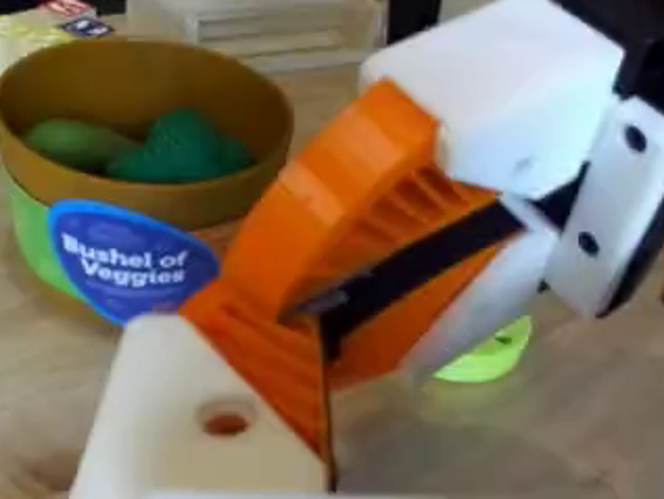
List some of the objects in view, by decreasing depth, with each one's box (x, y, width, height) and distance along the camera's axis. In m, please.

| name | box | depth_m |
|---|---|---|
| yellow-green round object | [434, 315, 98, 69] | 0.386 |
| green toy vegetable | [23, 119, 117, 54] | 0.366 |
| green toy vegetable | [106, 109, 147, 75] | 0.334 |

